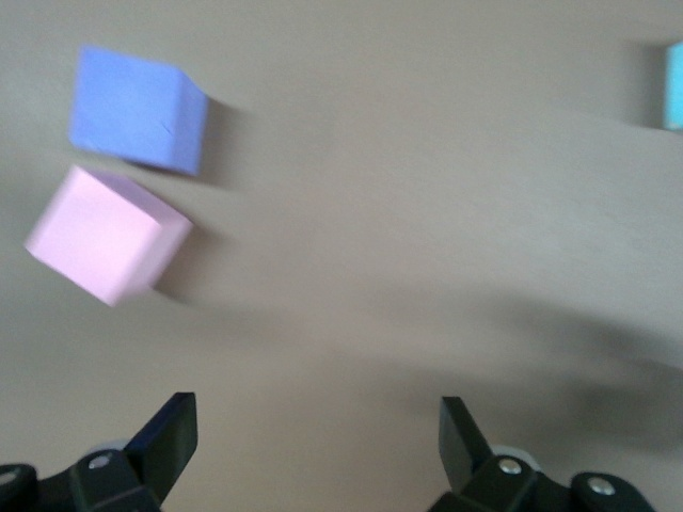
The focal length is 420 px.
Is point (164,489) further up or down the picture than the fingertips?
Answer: In the picture, point (164,489) appears further down.
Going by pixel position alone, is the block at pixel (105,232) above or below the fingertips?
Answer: In the camera image, the block at pixel (105,232) is above the fingertips.
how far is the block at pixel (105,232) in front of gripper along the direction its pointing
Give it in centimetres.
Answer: Looking down the gripper's axis, the fingertips are behind the block at pixel (105,232) by 9.3 centimetres.
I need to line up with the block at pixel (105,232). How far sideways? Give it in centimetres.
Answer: The sideways correction needed to align the end effector with the block at pixel (105,232) is 13.6 centimetres left.
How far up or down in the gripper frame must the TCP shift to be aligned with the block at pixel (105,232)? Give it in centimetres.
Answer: To bring the jaws onto the block at pixel (105,232) vertically in the wrist view, the gripper should travel 7.2 centimetres up.
